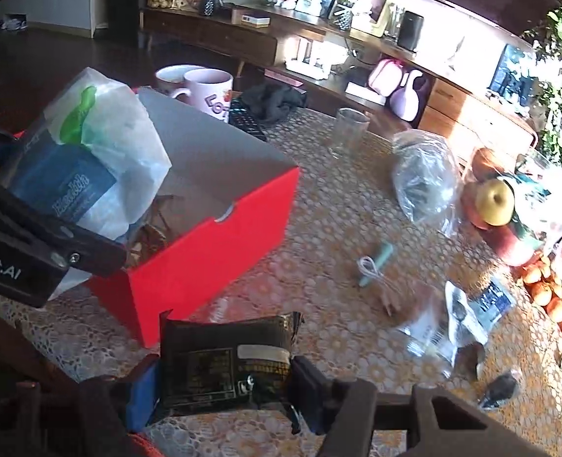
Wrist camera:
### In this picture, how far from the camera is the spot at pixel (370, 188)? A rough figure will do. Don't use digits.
Fifty-seven centimetres.

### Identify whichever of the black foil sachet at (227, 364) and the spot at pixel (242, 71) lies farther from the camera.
The spot at pixel (242, 71).

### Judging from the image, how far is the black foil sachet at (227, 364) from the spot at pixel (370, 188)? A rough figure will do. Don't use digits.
Forty-nine centimetres.

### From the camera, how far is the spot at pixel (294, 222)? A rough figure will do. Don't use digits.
Forty-seven centimetres.

